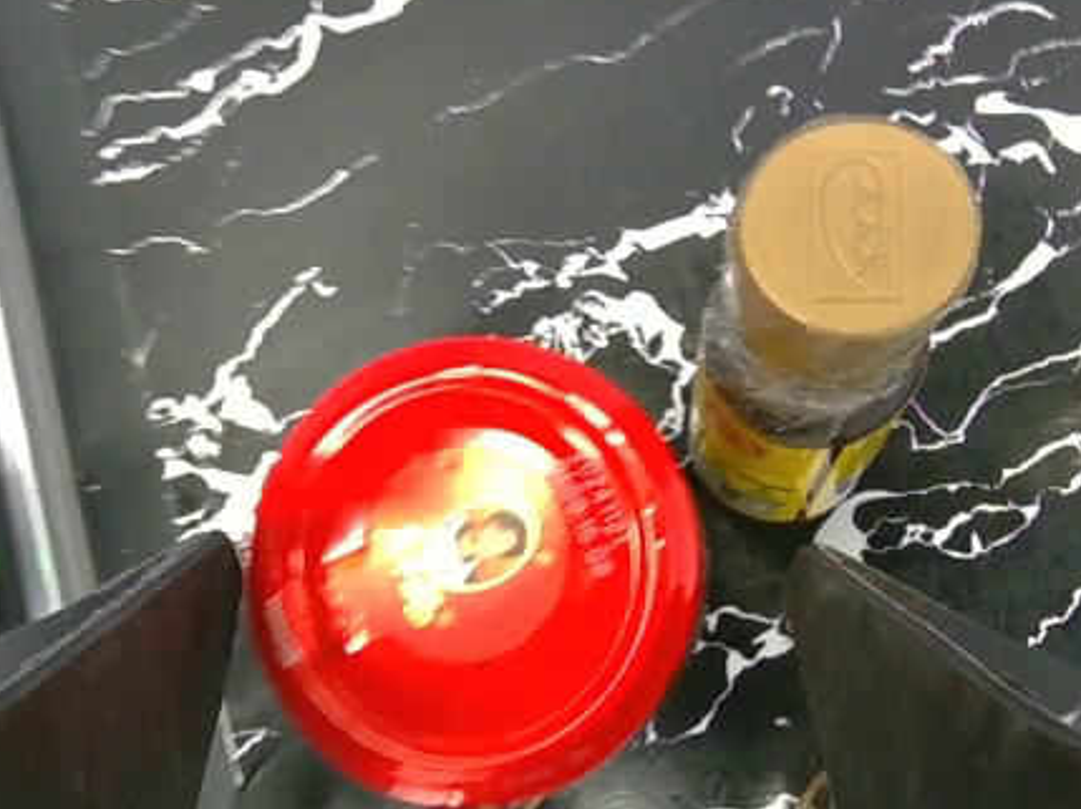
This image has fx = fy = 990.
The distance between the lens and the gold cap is 117 millimetres.
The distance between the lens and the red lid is 135 millimetres.
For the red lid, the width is 64 millimetres.
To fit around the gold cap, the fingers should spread 28 millimetres.
